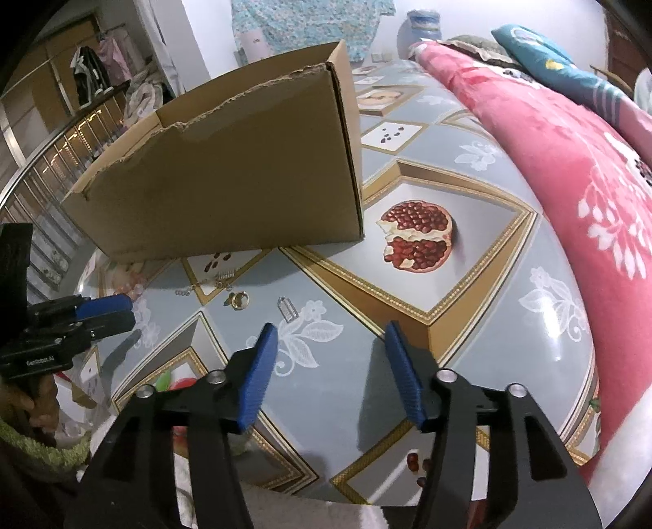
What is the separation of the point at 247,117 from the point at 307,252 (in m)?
0.098

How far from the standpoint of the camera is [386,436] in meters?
0.096

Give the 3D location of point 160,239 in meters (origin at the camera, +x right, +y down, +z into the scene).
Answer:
(-0.146, -0.024, 0.176)

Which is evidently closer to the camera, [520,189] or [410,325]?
[410,325]

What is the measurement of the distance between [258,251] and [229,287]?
0.114 ft

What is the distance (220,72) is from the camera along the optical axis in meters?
1.346

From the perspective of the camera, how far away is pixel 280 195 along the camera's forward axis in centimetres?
13.6

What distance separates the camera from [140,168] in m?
0.112

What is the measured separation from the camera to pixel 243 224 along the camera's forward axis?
0.519 ft

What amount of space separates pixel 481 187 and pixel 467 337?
11.2 centimetres

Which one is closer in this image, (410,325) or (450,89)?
(410,325)

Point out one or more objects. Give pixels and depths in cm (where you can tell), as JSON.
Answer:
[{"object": "glossy fruit-print cloth", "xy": [481, 293], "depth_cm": 11.7}, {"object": "thin chain", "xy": [212, 285]}, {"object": "torn-topped cardboard box", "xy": [228, 187], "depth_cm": 13.1}, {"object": "red floral blanket", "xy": [571, 162]}, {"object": "gold ring", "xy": [238, 300]}]

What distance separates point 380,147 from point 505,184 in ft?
0.417

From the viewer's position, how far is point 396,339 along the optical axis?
0.101 meters

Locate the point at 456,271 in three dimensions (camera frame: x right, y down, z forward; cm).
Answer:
(7.0, 0.2, 13.0)

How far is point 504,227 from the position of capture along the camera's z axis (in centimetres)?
13.2

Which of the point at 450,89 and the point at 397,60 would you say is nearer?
the point at 450,89

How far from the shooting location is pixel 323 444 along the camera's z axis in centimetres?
10.0
